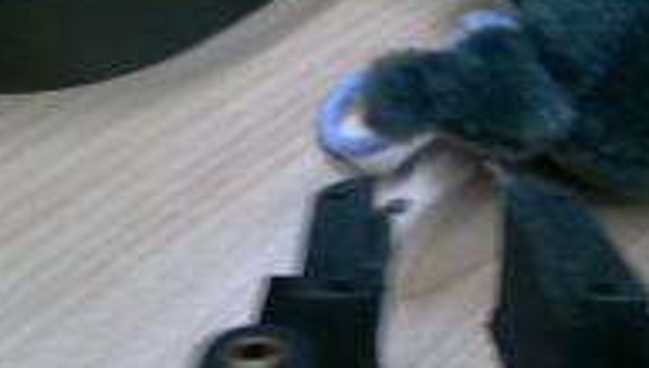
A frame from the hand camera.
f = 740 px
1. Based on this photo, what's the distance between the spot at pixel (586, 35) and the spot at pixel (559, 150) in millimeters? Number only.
24
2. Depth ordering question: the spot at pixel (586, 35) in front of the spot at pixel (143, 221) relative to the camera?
Yes.
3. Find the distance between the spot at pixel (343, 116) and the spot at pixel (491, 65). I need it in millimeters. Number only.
51
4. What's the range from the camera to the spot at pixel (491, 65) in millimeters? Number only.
142
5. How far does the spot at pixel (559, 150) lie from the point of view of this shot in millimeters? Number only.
150
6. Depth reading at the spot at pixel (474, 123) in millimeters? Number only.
140
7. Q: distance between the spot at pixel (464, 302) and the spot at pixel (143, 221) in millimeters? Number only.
75
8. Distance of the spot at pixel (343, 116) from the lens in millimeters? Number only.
185
